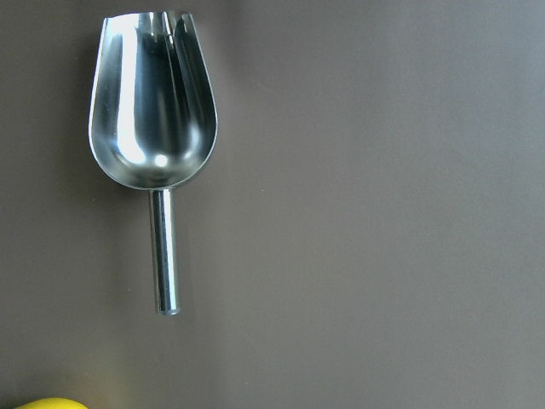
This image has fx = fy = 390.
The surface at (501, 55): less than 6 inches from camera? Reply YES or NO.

NO.

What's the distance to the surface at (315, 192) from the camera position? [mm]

338 millimeters.

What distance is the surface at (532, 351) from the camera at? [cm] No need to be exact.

35 centimeters.

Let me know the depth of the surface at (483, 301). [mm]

349 millimeters.

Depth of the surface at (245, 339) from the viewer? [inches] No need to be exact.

14 inches.

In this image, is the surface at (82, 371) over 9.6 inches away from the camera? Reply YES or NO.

YES.

